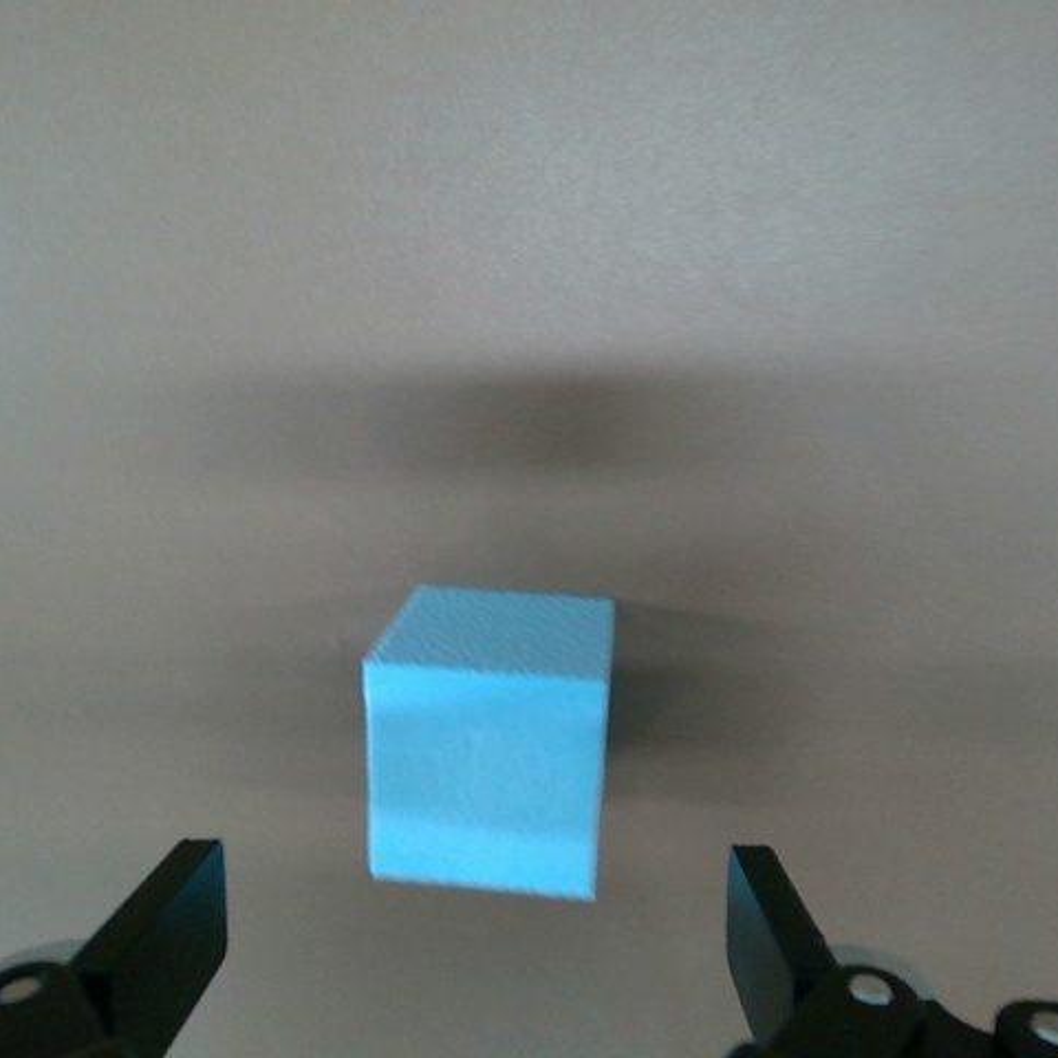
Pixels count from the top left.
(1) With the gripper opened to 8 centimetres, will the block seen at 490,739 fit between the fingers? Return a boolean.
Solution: true
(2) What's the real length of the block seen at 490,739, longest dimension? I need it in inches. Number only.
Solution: 3.3
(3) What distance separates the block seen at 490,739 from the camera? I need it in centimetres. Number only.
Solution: 20.3
